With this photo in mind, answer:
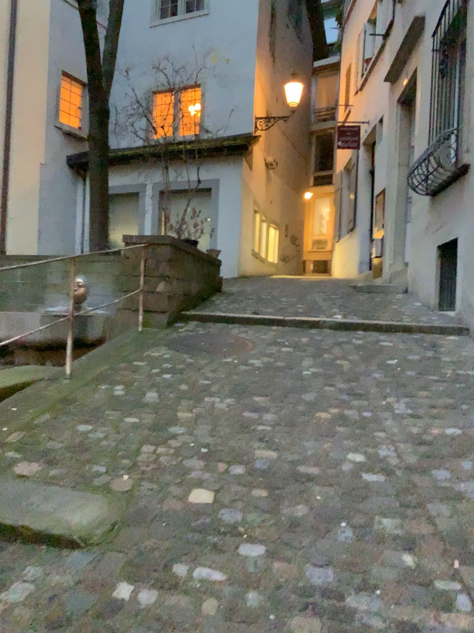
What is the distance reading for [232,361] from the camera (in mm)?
3947

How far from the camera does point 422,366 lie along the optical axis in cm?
395

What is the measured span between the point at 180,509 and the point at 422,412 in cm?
167

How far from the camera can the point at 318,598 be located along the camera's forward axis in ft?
5.42

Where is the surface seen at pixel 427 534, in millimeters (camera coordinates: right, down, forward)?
(723, 848, 1992)

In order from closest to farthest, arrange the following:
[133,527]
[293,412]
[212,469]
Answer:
[133,527], [212,469], [293,412]

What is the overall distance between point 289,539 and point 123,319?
3325 mm

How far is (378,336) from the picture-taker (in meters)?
4.71

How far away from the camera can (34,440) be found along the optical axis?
254 centimetres

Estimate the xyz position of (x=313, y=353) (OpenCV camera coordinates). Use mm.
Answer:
(621, 352, 4219)

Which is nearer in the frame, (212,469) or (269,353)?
(212,469)

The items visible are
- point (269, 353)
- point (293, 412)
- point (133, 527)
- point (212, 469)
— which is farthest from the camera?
point (269, 353)

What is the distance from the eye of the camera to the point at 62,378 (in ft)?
11.3

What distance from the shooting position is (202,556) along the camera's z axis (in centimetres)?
182

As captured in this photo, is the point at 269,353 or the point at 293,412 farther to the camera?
the point at 269,353

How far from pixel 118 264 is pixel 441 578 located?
3878mm

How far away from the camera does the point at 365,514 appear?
2.10 metres

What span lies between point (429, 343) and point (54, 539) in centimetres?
350

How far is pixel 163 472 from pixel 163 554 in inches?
20.8

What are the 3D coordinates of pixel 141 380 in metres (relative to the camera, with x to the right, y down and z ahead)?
(-0.62, 0.47, 3.44)

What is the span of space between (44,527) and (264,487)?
2.90 ft

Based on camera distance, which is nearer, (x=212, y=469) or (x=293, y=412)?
(x=212, y=469)

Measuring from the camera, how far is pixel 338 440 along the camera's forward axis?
273 cm
